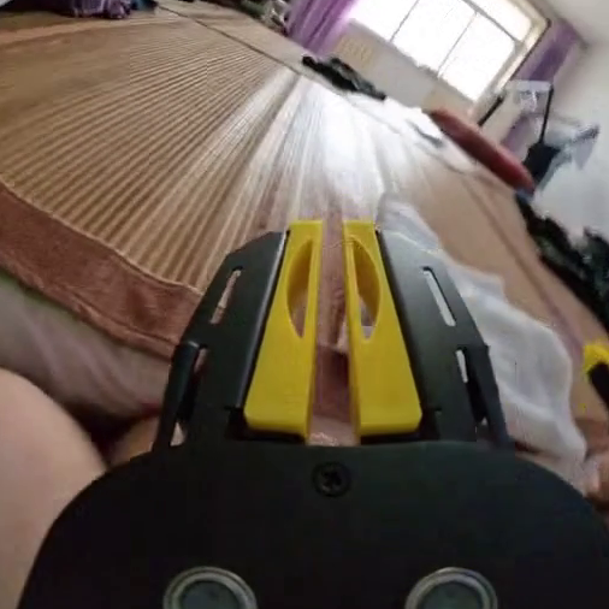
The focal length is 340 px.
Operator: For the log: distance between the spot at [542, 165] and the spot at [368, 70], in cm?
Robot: My estimate is 315.9 centimetres.
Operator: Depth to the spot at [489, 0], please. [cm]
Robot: Approximately 358.4 centimetres.
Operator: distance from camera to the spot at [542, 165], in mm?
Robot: Maybe 3171 millimetres.
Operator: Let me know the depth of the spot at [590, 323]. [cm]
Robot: Depth: 86.5 centimetres.
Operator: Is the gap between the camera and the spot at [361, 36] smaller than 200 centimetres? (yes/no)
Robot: no
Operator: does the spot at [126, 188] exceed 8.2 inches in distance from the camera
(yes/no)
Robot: yes
